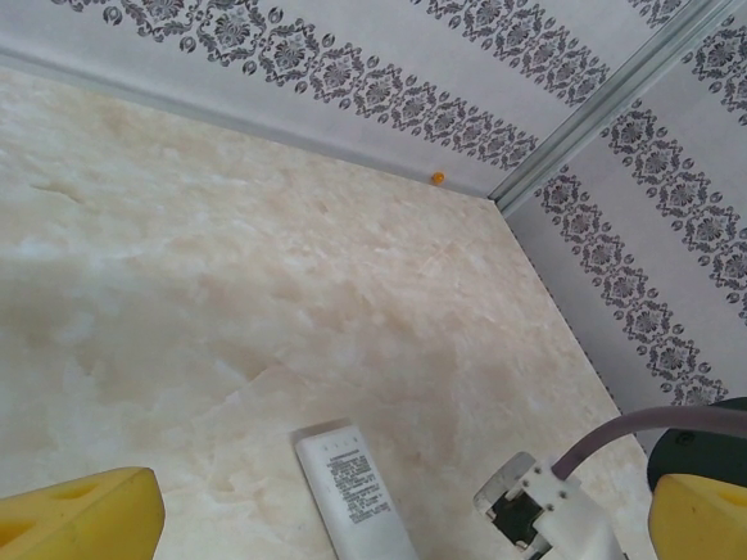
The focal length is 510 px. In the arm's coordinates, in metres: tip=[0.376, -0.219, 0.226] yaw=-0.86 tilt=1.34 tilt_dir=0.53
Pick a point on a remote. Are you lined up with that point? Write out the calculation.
Remote: at (360, 501)
Going straight down, the gripper lands: below the image
Offset right in the image ~ 0.109 m
Offset up in the image ~ 0.103 m
Image right, in the arm's axes = (cos(yaw), sin(yaw)) = (cos(-0.86), sin(-0.86)) = (0.652, -0.758)
Image up, in the arm's axes = (-sin(yaw), cos(yaw)) = (0.758, 0.652)
Move = offset right * image right + offset up * image up = 0.109 * (0.652, -0.758) + 0.103 * (0.758, 0.652) = (0.149, -0.015) m
New position = tip + move = (0.376, -0.219) + (0.149, -0.015) = (0.525, -0.234) m
Length of the move = sqrt(0.149**2 + (-0.015)**2) = 0.150 m
Lined up (within 0.02 m)? 0.150 >= 0.02, so no
